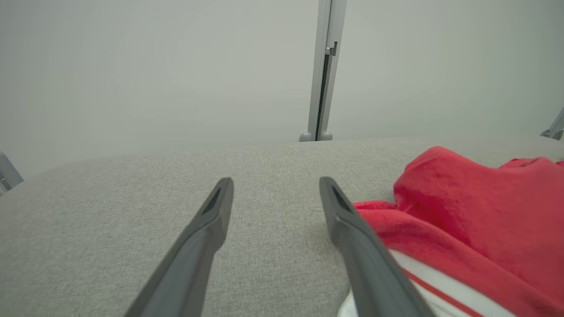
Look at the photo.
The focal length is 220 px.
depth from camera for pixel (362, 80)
About 64.7 cm.

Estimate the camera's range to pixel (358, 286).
About 6.5 cm.

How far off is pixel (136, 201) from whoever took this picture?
About 24.4 cm.

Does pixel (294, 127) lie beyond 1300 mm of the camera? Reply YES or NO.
NO.

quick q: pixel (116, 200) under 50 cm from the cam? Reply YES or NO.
YES.

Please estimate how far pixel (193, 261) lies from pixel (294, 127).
About 66.7 cm.

